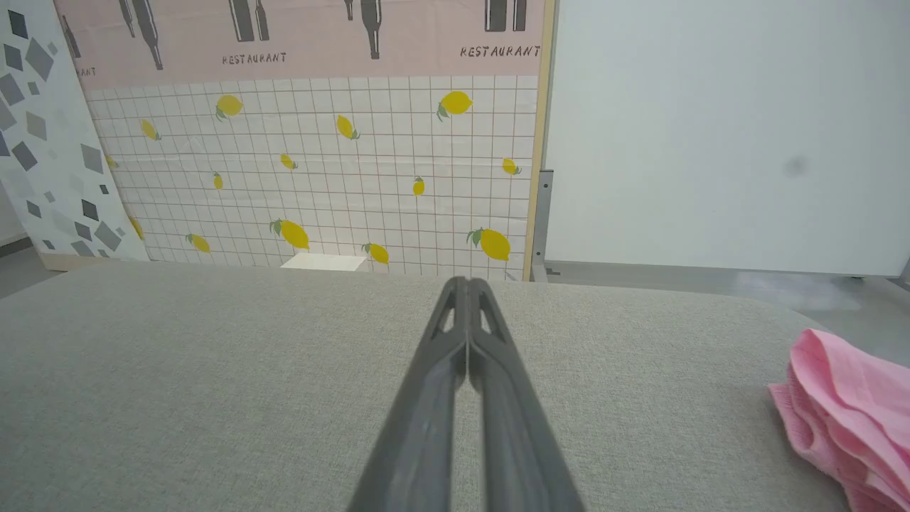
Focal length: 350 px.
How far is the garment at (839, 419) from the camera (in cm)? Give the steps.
Actual span ≈ 9.2 cm
Edge pixels: (839, 337), (839, 483)
Span in the image = 483 - 337 = 146 px
Depth = focal length · actual span / span in the image = 350 · 9.2 / 146 = 22.1 cm
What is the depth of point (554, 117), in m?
0.940
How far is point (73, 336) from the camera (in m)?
0.344
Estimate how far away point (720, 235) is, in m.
1.005
